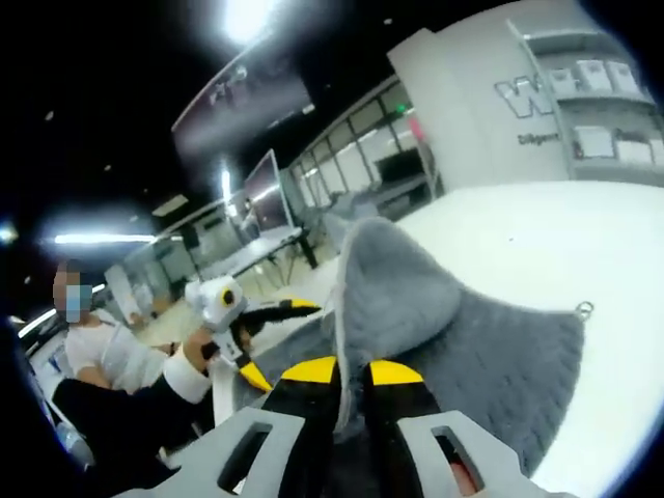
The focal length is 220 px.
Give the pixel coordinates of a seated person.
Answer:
[100,353]

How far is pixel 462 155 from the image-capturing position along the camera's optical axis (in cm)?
212.0

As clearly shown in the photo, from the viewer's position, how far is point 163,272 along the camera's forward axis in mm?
3358

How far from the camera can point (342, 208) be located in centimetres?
241.5

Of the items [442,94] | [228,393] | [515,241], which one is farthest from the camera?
[442,94]

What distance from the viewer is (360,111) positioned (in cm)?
352.2

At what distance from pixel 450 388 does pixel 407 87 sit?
3.03 meters

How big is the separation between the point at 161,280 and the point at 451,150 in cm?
547.2

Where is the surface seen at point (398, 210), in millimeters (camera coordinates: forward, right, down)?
(2280, 577, -516)

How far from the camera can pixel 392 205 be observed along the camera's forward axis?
2243mm

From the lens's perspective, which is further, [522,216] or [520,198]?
[520,198]

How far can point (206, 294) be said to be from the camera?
261mm

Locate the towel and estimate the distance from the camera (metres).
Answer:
(499,364), 0.154 metres

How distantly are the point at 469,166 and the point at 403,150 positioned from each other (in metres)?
1.41

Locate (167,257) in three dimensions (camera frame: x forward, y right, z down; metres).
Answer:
(3.442, -3.693, -0.002)

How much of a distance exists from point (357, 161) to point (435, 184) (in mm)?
2346

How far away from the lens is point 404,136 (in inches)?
126.31

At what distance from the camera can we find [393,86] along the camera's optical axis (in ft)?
8.99

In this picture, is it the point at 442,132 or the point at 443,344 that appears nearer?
the point at 443,344
